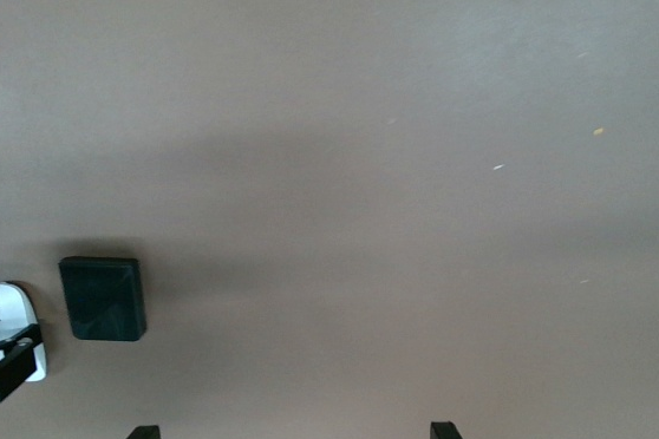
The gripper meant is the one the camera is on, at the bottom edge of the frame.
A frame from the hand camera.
How distant is the white mouse at pixel (1, 308) from the gripper fingertips? Use mm. A rough figure will do.
Answer:
about 413 mm
